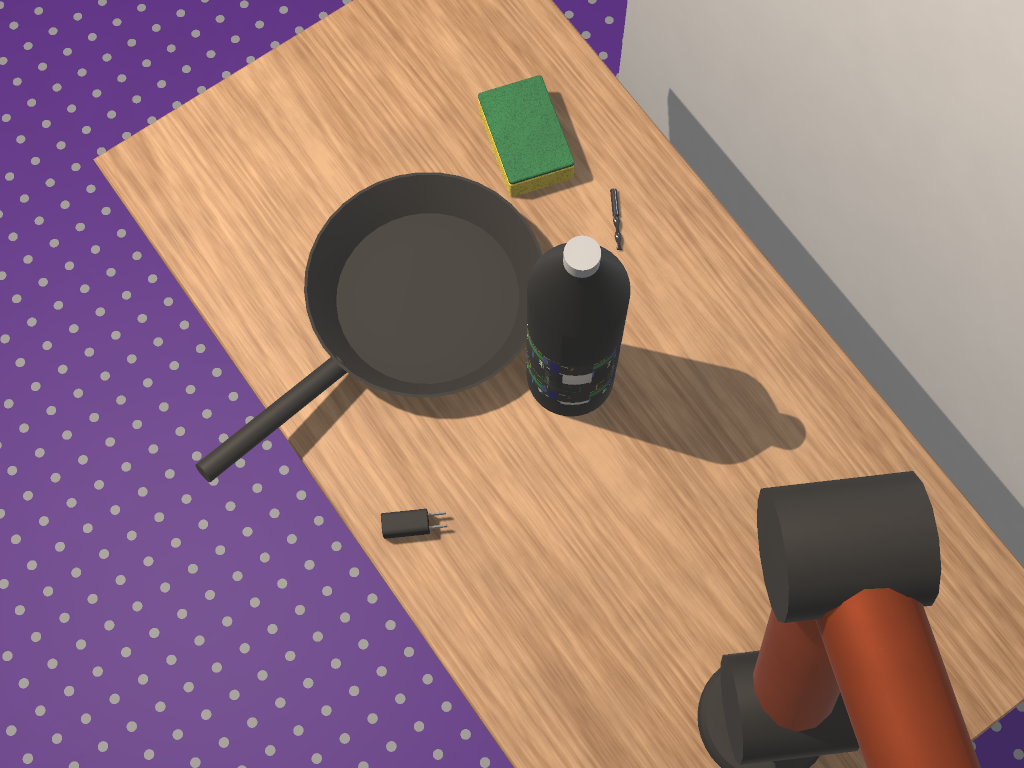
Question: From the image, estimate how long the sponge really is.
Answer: 0.11 metres

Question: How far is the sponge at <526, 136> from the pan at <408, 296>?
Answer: 0.21 metres

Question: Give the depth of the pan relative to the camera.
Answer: 1.49 metres

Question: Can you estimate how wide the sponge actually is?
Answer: 0.07 metres

